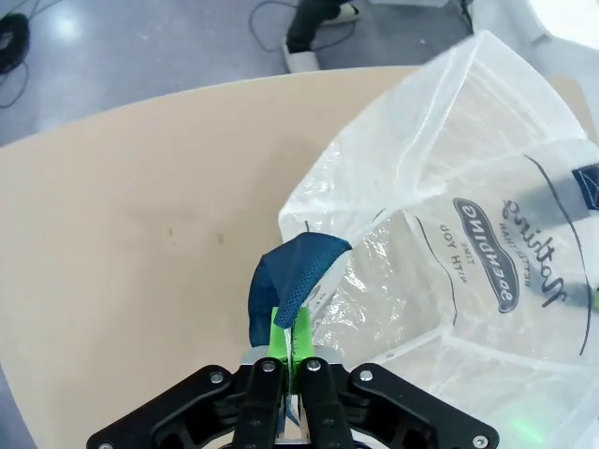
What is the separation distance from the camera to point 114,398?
14.00 inches

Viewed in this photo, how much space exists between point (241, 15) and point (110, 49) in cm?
62.0

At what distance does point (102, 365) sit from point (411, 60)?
64.76 inches

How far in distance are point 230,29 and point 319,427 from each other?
1597mm

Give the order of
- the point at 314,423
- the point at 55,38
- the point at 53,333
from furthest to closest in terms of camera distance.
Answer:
the point at 55,38, the point at 53,333, the point at 314,423

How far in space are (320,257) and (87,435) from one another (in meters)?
0.458

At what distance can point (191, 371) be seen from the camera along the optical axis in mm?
377

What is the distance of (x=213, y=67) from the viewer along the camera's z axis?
130.3 centimetres

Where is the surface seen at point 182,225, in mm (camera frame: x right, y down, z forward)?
(-138, -4, 385)

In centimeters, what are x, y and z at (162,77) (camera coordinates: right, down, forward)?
(-57.9, -64.4, 126.5)

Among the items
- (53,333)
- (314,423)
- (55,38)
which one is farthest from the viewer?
(55,38)

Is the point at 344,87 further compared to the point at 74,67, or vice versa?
the point at 74,67

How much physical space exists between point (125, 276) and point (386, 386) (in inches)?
14.27

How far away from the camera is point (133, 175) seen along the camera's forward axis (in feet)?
1.236

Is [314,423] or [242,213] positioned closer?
[314,423]

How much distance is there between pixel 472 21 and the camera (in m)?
1.492

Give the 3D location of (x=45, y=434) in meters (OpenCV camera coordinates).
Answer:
(-0.370, 0.299, 0.327)

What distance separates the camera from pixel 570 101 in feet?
1.699

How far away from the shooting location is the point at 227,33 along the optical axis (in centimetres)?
132.2

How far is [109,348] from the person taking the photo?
0.359 metres

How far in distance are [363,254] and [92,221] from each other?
0.329 m

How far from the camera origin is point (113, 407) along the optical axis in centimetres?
35.4

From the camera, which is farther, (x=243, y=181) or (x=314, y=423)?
(x=243, y=181)
